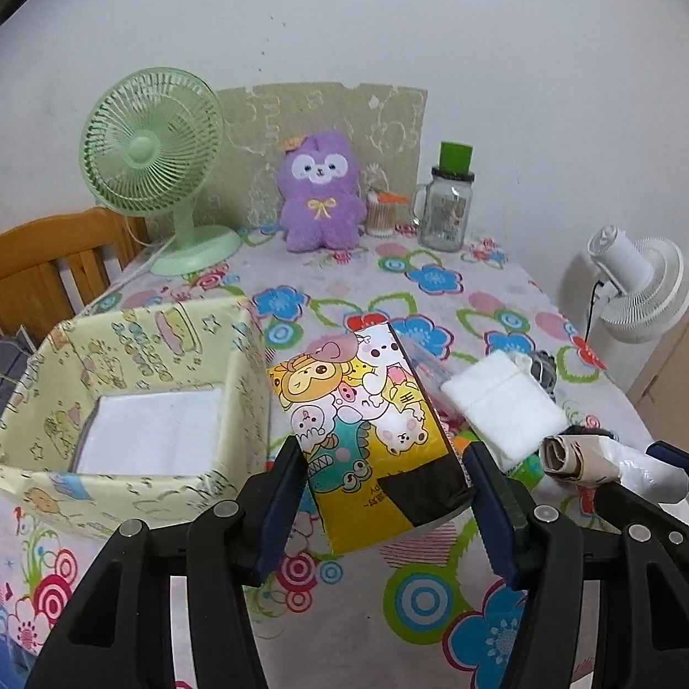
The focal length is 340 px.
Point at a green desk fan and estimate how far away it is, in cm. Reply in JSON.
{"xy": [154, 134], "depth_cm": 27.4}
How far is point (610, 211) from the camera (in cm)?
67.6
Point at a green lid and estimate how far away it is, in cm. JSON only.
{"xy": [454, 159], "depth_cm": 45.7}
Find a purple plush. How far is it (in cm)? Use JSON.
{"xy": [322, 212], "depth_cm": 48.4}
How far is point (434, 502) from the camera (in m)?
0.095
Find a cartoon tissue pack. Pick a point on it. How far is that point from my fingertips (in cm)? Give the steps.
Where the fingertips would meet: pixel (382, 445), depth ≈ 13.1 cm
Cartoon tissue pack: pixel (384, 466), depth ≈ 9.8 cm
Forward = object depth - fingertip depth = 9.8 - 13.1 = -3.3 cm
Right of the fingertips ≈ 0.1 cm
Down from the fingertips ≈ -0.2 cm
Total distance = sqrt(forward^2 + right^2 + down^2) = sqrt((-3.3)^2 + 0.1^2 + (-0.2)^2) = 3.3 cm
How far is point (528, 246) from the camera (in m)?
0.728
